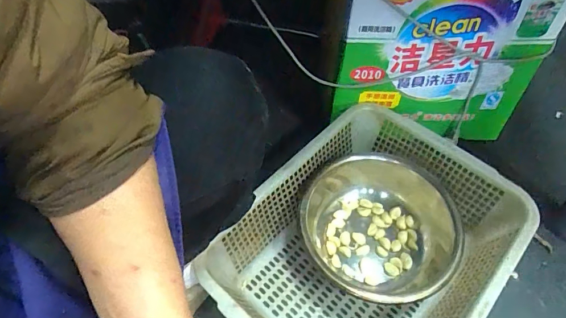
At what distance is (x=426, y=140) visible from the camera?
2.434 feet

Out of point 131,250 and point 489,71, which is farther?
point 489,71

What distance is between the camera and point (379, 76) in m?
0.74

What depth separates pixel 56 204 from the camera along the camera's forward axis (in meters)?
0.27

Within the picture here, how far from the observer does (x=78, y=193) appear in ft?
0.88

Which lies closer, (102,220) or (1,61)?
(1,61)

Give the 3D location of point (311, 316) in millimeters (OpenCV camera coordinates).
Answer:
(49, 270, 670)

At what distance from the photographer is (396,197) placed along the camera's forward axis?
2.522 ft

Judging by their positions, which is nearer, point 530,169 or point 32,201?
point 32,201

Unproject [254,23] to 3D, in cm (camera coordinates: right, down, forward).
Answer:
(-8.0, -37.9, 108.5)

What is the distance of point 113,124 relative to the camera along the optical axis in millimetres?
277

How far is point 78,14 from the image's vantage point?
0.26m

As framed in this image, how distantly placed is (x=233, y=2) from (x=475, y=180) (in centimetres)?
84.8

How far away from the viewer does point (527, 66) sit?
0.73 metres

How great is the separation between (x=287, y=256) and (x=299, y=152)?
199 mm

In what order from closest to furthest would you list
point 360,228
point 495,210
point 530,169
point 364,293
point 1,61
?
point 1,61
point 364,293
point 495,210
point 360,228
point 530,169

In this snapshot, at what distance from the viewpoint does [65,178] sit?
268 mm

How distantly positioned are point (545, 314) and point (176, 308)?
0.69 metres

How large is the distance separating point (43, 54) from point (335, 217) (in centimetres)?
61.8

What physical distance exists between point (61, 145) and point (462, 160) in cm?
64.4

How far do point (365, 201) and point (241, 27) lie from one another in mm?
635

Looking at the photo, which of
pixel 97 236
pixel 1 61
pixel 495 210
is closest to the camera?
pixel 1 61

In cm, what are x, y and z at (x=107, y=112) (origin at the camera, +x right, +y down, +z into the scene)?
(-12.4, -3.3, 27.6)
